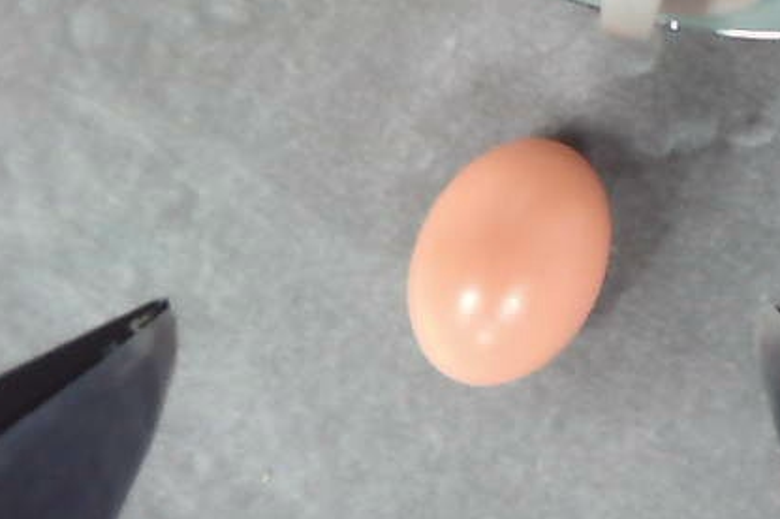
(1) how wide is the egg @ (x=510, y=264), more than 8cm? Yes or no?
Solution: no
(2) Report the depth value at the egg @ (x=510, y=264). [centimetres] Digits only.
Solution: 18.1
